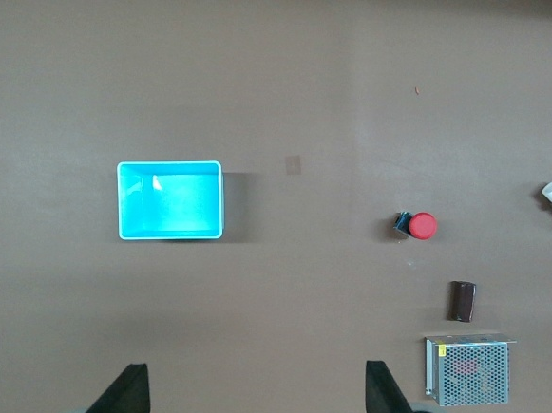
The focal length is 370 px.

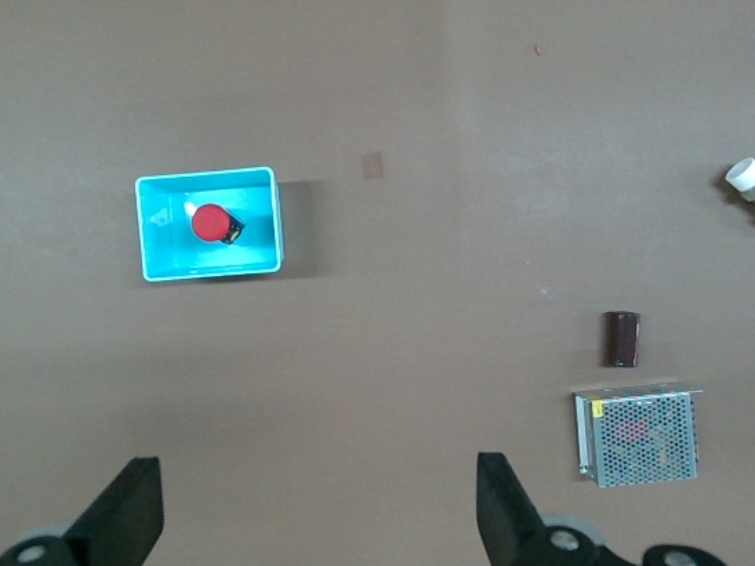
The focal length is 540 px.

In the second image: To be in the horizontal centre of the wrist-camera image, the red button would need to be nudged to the right.
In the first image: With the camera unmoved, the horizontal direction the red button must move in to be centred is left.
